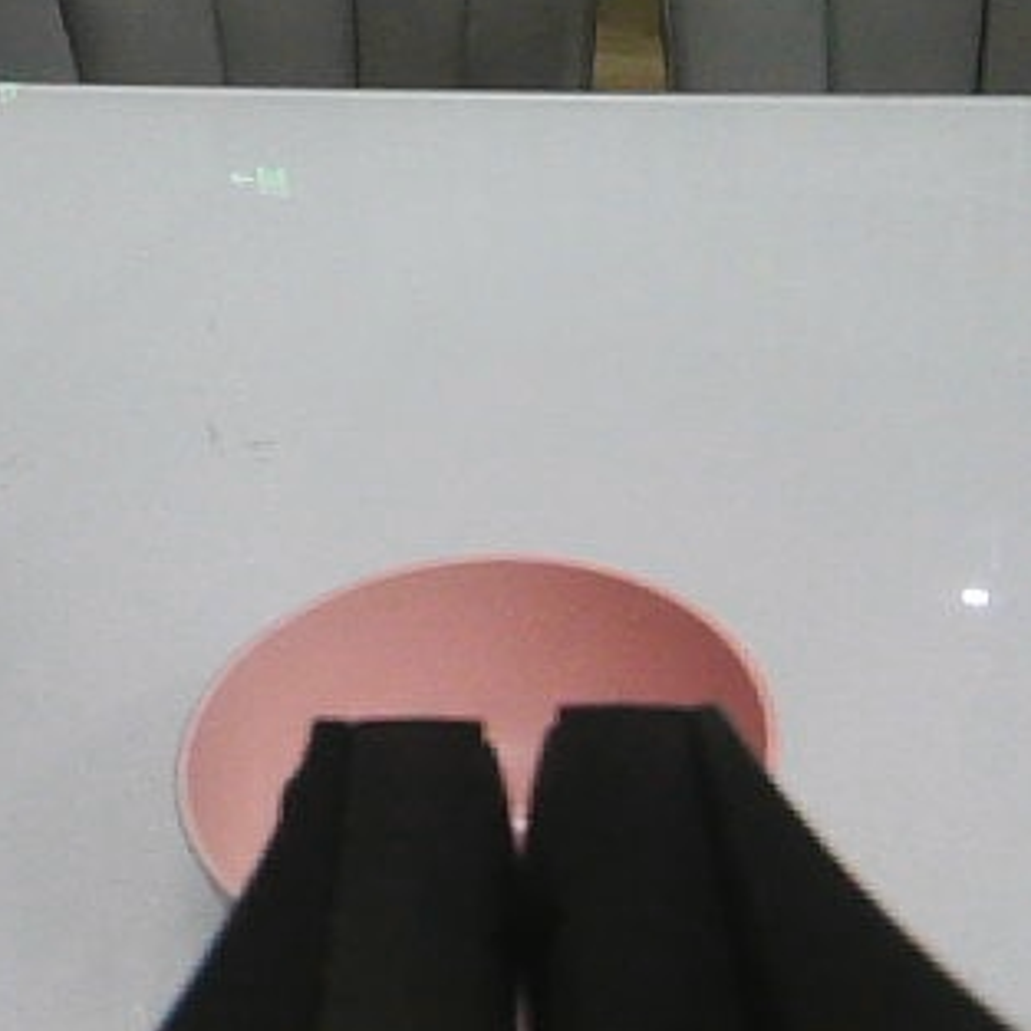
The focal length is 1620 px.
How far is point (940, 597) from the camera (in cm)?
49.5
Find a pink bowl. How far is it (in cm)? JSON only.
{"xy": [502, 643], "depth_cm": 42.8}
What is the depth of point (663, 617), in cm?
41.3
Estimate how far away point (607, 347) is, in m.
0.655
